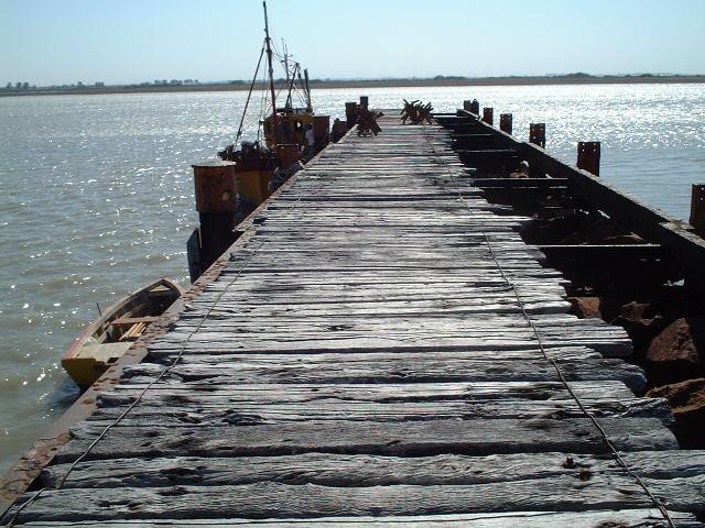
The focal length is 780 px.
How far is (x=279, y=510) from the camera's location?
283 centimetres

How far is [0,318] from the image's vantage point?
49.2ft

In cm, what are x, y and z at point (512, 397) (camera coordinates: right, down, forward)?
(76, 63, 365)

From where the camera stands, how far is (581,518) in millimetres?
2732

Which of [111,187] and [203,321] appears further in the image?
[111,187]

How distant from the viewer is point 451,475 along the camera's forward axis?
9.89 ft

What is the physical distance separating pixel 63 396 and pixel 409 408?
9.15m

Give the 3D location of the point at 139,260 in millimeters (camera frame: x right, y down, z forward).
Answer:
(-5463, -99, 19875)

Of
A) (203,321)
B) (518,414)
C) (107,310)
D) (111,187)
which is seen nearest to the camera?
(518,414)

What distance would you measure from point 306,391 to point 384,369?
46cm

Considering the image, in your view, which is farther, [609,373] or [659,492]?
[609,373]

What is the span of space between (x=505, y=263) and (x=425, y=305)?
3.87 ft

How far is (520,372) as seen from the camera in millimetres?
3904

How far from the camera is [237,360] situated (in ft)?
13.8

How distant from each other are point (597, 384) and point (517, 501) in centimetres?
109

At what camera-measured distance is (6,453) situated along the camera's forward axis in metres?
9.80

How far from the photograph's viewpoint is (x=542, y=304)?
4.89m

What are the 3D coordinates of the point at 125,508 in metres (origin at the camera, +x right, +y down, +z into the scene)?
(-0.84, 0.91, 2.87)

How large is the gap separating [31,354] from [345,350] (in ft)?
34.2

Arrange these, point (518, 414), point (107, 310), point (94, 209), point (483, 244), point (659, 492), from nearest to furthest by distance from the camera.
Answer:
1. point (659, 492)
2. point (518, 414)
3. point (483, 244)
4. point (107, 310)
5. point (94, 209)

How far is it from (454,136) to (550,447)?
14.8 m

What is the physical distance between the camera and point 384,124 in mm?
20656

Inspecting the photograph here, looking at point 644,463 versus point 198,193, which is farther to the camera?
point 198,193
